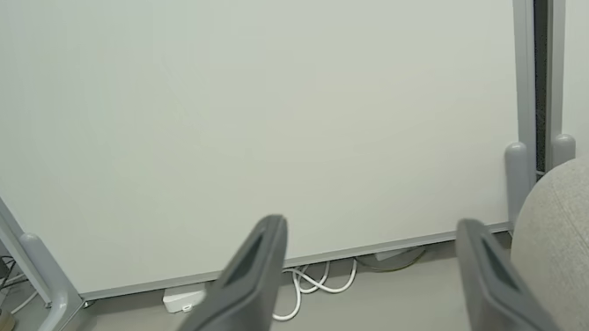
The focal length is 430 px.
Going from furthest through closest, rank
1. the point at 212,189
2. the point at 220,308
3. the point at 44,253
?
1. the point at 44,253
2. the point at 212,189
3. the point at 220,308

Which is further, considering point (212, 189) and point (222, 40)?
point (212, 189)

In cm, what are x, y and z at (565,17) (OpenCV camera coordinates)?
(39.9, -22.4, 59.4)

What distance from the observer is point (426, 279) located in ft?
2.617

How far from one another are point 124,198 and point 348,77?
1.558 feet

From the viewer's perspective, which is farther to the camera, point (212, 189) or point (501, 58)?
point (212, 189)

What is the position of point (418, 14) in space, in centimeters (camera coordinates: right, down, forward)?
(18.2, -22.4, 63.5)

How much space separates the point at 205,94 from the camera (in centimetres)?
74.3

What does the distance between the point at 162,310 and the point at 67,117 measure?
440 mm

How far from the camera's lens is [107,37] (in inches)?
28.76

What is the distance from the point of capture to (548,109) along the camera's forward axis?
0.660 meters

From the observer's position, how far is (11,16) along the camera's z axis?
29.17 inches

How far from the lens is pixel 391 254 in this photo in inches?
34.96

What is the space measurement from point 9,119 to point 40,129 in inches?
2.06

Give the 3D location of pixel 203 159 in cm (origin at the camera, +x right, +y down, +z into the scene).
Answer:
(-15.6, -0.8, 79.5)

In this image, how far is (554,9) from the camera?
592 millimetres

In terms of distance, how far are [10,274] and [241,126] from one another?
970 millimetres

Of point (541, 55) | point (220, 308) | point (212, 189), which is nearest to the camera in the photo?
point (220, 308)

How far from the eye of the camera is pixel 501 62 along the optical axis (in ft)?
2.097

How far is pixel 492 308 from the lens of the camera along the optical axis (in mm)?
72

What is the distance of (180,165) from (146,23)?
0.768ft

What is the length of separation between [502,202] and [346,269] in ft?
1.157

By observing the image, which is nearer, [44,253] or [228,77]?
[228,77]
